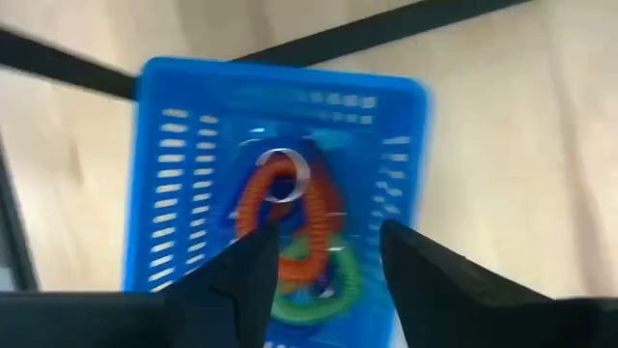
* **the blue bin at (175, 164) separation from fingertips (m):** 0.086
